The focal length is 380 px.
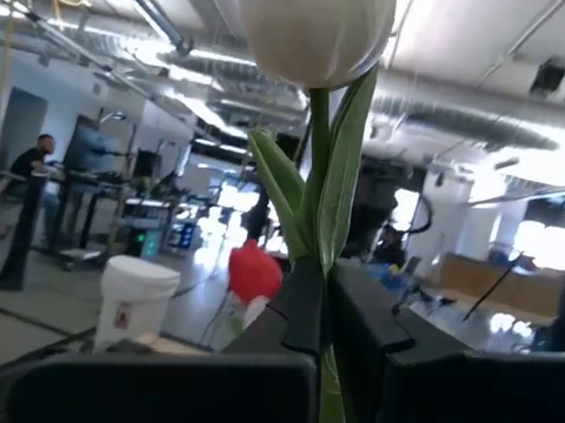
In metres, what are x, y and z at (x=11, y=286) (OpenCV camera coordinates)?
(-2.100, 0.579, 2.944)

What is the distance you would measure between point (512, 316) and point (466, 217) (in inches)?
116.50

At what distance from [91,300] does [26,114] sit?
302.9 cm

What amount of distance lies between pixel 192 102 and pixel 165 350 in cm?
479.4

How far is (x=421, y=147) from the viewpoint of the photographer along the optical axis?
4.89 m

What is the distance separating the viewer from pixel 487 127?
4.02 metres

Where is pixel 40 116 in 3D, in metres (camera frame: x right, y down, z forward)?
(-3.061, -1.198, 4.834)

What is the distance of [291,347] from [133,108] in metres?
5.61

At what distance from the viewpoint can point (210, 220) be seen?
5.12m

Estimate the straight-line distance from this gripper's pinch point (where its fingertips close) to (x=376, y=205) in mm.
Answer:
348

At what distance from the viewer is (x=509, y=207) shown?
15.055 ft

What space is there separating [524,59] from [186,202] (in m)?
4.01

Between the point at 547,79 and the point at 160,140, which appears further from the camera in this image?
the point at 160,140

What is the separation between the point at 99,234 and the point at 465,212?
434.4 cm

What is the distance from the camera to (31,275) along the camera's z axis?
3.30 metres

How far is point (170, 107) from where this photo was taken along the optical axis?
16.989ft

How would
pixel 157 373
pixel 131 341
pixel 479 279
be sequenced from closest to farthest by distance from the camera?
pixel 157 373 → pixel 131 341 → pixel 479 279

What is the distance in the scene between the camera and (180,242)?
503.9 centimetres

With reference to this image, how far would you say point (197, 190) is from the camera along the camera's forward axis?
5083 millimetres

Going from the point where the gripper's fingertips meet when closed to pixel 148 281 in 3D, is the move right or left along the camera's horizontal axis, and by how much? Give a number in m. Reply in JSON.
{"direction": "left", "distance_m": 0.795}

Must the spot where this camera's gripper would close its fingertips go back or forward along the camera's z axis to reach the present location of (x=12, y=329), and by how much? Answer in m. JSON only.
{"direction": "forward", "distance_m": 2.281}

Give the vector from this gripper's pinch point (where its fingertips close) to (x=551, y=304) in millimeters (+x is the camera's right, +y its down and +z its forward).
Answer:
(1413, 476, 1865)

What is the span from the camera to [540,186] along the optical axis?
4.52 meters

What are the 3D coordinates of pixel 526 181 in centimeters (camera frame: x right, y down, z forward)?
(297.8, -36.6, 457.6)

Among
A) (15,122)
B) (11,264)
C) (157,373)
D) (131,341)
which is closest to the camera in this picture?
(157,373)

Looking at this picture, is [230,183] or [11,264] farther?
[230,183]
